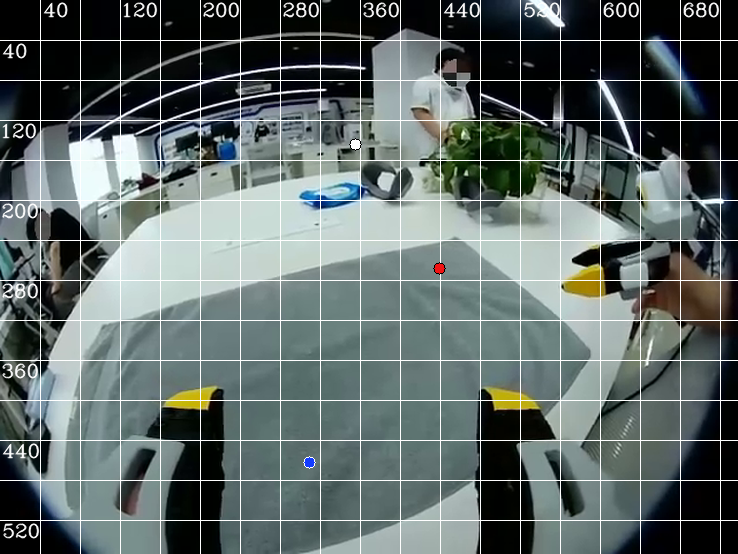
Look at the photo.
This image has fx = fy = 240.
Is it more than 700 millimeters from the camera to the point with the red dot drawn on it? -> No.
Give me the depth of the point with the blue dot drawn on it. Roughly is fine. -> 149 millimeters.
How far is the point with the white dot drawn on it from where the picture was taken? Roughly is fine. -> 2746 millimeters.
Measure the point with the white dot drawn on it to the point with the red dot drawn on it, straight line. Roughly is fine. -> 2919 millimeters.
